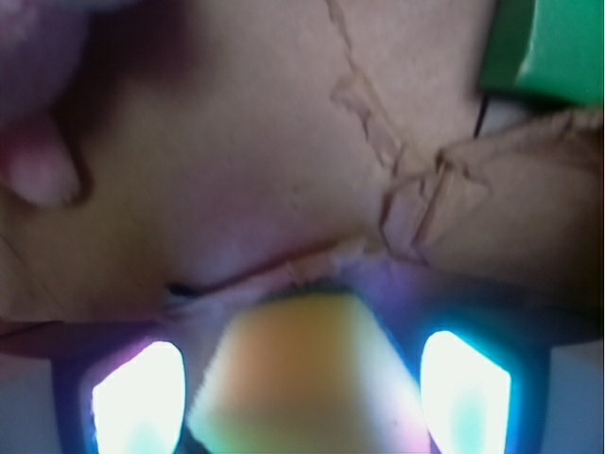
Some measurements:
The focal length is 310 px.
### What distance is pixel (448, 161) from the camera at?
About 6.1 cm.

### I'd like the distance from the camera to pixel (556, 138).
About 5.5 cm.

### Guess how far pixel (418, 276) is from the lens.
About 6.9 cm.

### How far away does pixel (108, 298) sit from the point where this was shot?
About 7.4 cm.

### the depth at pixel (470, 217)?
About 6.4 cm.

